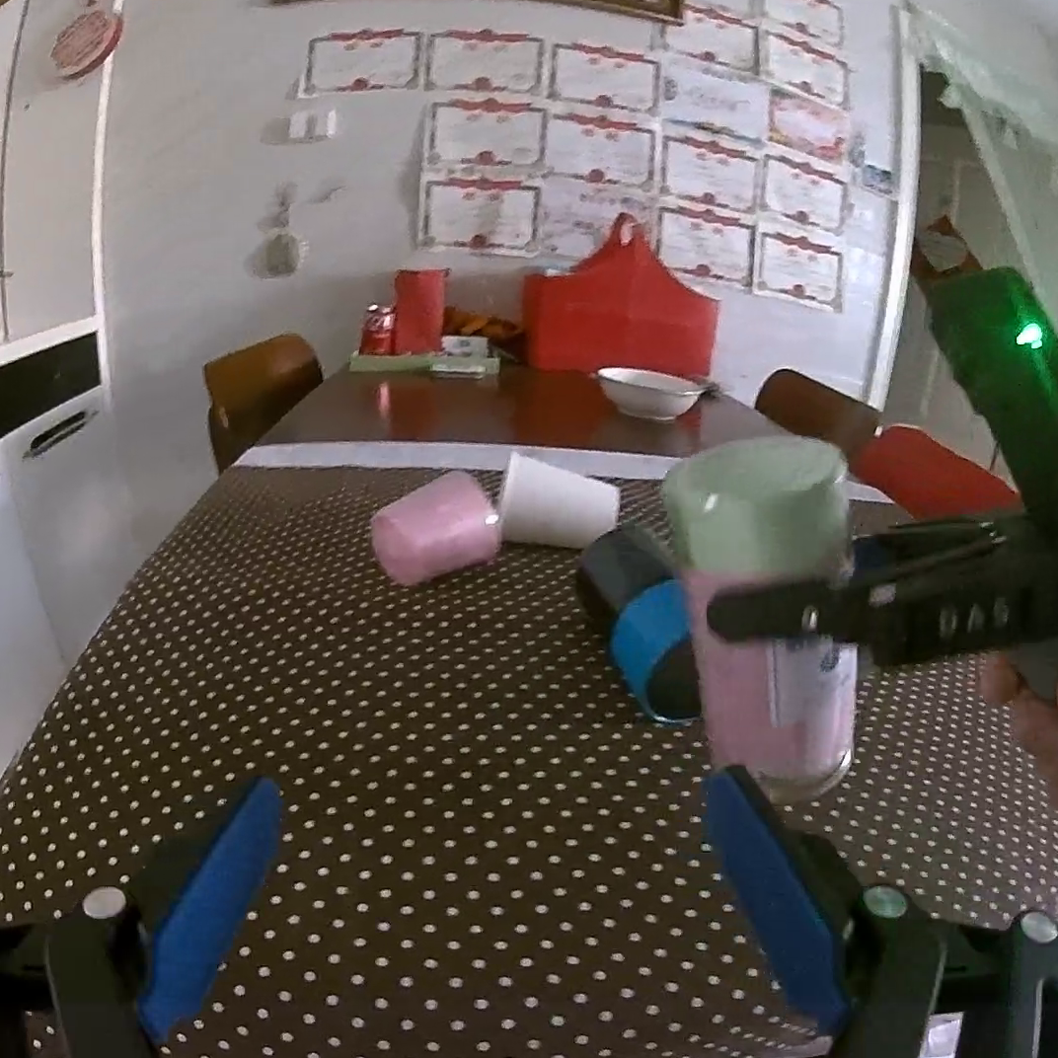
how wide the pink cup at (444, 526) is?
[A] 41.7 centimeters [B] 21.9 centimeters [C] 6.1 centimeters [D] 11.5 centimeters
C

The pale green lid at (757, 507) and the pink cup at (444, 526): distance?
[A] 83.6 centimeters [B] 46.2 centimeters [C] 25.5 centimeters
C

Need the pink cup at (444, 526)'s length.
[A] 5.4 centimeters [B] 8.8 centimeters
B

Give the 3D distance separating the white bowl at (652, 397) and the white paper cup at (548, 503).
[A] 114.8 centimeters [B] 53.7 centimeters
B

